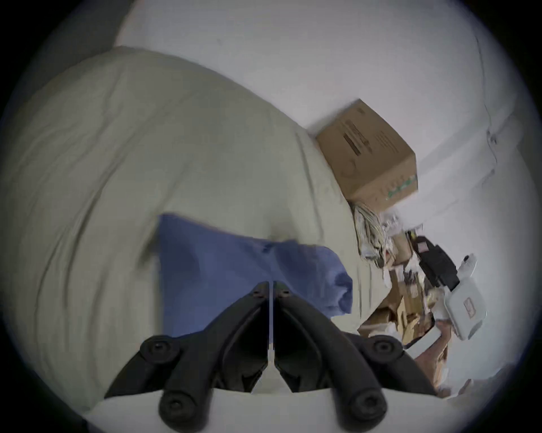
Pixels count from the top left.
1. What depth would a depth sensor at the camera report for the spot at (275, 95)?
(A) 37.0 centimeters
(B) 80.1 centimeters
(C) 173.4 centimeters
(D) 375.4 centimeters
B
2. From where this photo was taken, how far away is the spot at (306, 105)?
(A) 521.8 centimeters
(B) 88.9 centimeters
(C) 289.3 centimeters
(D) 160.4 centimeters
B
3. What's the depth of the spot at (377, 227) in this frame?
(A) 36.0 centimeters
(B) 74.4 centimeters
B
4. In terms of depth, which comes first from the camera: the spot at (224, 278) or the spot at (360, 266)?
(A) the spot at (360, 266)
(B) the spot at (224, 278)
B
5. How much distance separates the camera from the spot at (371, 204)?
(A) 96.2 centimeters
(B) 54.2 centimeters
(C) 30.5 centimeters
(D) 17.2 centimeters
A
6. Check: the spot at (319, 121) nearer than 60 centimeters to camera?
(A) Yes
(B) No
B
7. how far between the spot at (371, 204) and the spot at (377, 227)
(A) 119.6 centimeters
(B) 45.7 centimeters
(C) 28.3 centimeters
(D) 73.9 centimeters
C
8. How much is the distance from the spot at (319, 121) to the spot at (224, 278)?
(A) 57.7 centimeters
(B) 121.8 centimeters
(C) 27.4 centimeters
B
